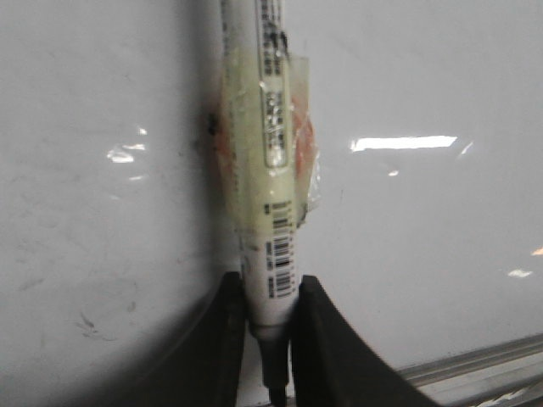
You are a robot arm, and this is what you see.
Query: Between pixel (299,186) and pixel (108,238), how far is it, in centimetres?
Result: I get 5.3 cm.
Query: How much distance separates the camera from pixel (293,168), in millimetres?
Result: About 100 mm from the camera.
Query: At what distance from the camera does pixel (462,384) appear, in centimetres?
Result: It's 17.1 cm away.
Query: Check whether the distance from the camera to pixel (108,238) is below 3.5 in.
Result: no
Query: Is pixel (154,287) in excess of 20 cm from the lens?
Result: no
